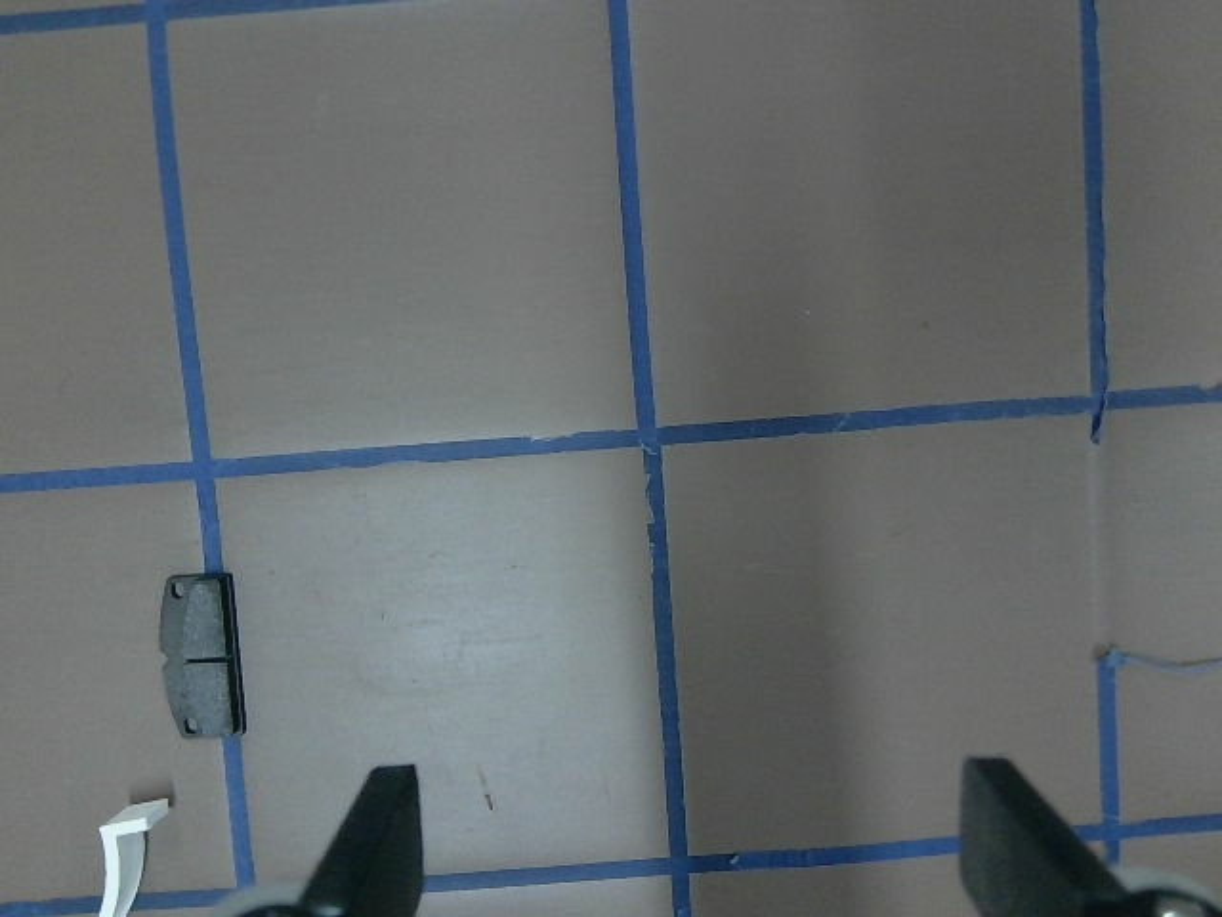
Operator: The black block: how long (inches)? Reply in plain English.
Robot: The real-world length of the black block comes to approximately 3.5 inches.
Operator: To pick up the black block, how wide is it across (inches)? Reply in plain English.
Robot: Measured across, the black block comes to 1.7 inches.
